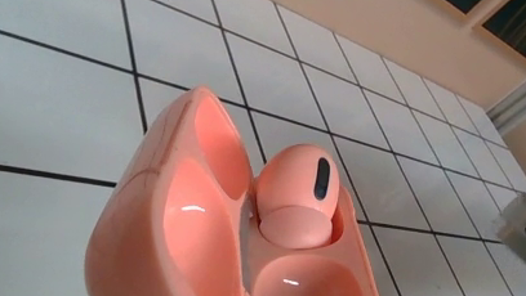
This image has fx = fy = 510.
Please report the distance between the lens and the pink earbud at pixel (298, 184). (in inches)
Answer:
3.4 in from the camera.
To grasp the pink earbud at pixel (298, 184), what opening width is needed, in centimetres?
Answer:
It measures about 1.4 cm.
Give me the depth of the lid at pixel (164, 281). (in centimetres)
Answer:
Looks like 5.6 cm.
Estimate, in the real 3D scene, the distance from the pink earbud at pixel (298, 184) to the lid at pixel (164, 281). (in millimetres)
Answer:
Around 36 mm.
